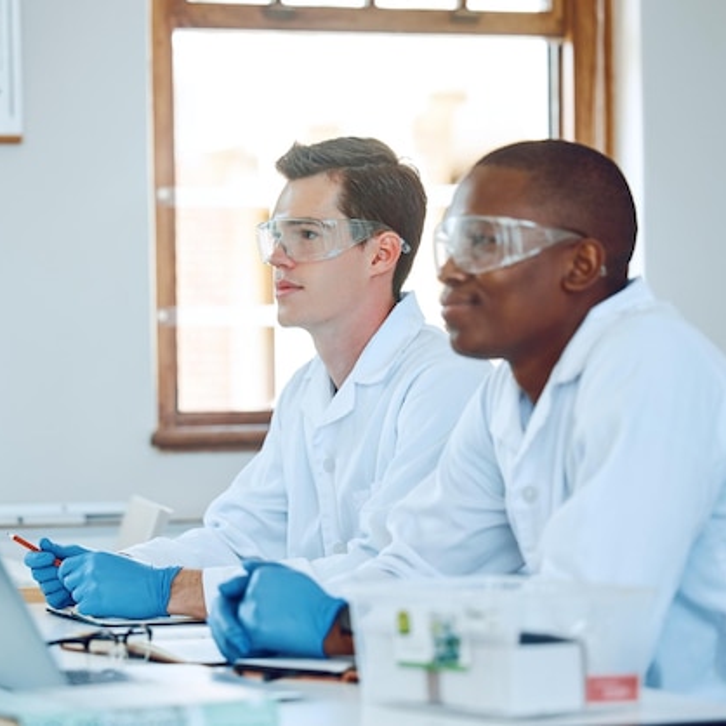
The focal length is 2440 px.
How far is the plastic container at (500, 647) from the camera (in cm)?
212.1
